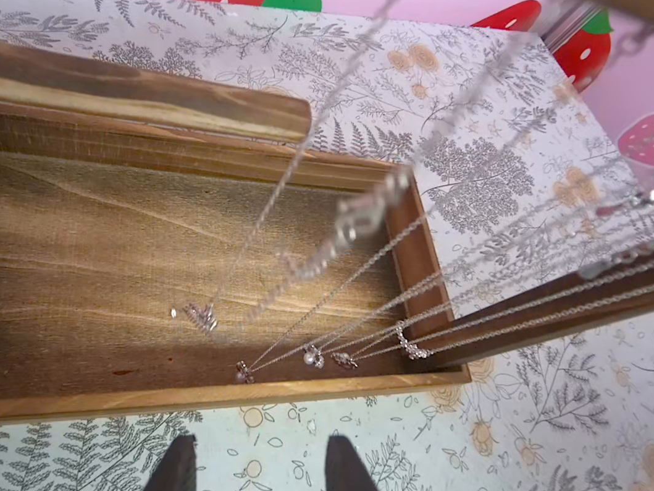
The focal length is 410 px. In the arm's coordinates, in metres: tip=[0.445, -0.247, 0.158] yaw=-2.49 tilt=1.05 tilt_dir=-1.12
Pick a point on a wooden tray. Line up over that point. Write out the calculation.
Wooden tray: pixel (110, 211)
Going straight down, the gripper lands at: (179, 467)
Error right in the image ~ -0.058 m
Error up in the image ~ 0.126 m
Image right, in the arm's axes = (cos(yaw), sin(yaw)) = (cos(-2.49), sin(-2.49)) = (-0.795, -0.606)
Image up, in the arm's axes = (-sin(yaw), cos(yaw)) = (0.606, -0.795)
Move = error right * image right + error up * image up = -0.058 * (-0.795, -0.606) + 0.126 * (0.606, -0.795) = (0.122, -0.065) m
New position = tip + move = (0.445, -0.247) + (0.122, -0.065) = (0.567, -0.312) m
Length of the move = sqrt(0.122**2 + (-0.065)**2) = 0.138 m
Already lined up (within 0.02 m)? 0.138 >= 0.02, so no
